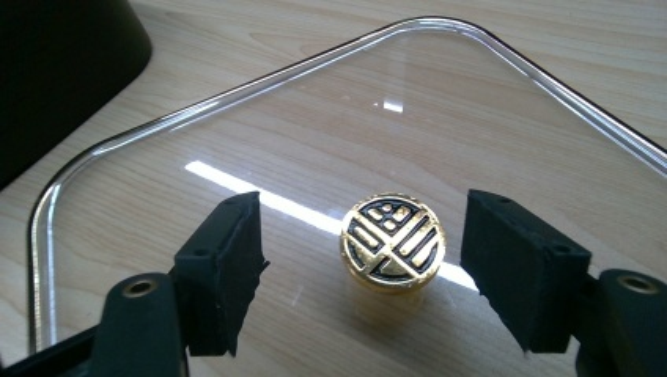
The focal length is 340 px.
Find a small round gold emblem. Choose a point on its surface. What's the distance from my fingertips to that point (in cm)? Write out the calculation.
Where the fingertips would meet: at (359, 208), depth ≈ 11.2 cm
Small round gold emblem: at (392, 234), depth ≈ 10.9 cm
Forward = object depth - fingertip depth = 10.9 - 11.2 = -0.3 cm
Right of the fingertips ≈ 1.0 cm
Down from the fingertips ≈ 0.8 cm
Total distance = sqrt(forward^2 + right^2 + down^2) = sqrt((-0.3)^2 + 1.0^2 + 0.8^2) = 1.3 cm
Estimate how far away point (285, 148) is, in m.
0.169
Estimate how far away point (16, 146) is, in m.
0.166
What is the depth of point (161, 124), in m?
0.185
